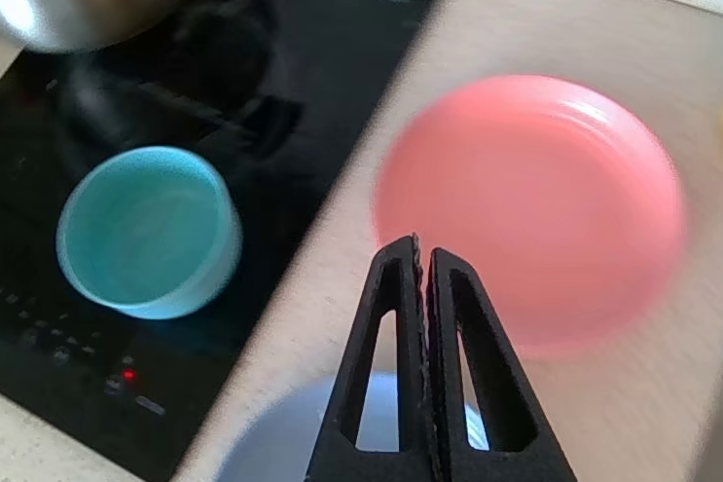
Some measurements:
**Based on the image, is the bowl at pixel column 150, row 234 more than 6.6 cm across? Reply YES or NO.**
YES

**Left or right: which way does the hob at pixel column 23, row 340 travel to reach the bowl at pixel column 150, row 234 in this shot?**
right

**Direction check: does moving the pink plate at pixel column 528, row 203 to the bowl at pixel column 150, row 234 mean going left or right in the image?**
left

**Starting from the pink plate at pixel column 528, row 203, which way in the image do you go to reach the hob at pixel column 23, row 340: up or down?**
down

**Picture-wise, is the hob at pixel column 23, row 340 up or down from the bowl at pixel column 150, row 234?**
down

